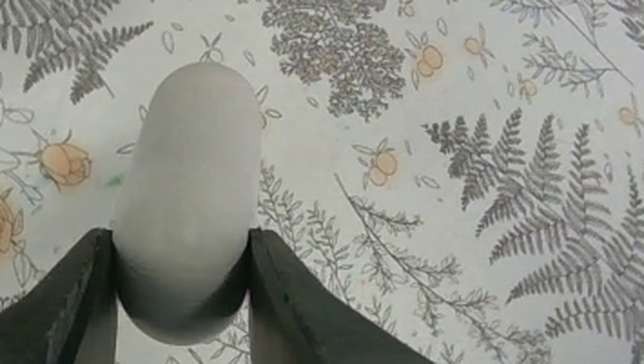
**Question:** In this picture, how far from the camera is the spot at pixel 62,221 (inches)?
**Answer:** 11.0 in

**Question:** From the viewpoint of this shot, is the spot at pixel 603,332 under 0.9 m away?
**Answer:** yep

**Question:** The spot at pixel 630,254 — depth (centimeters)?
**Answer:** 39.1 cm

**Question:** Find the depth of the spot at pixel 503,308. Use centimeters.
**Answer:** 35.3 cm

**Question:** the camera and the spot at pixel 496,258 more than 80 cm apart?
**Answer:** nope

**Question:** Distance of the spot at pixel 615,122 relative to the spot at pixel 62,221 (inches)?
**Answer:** 10.7 in

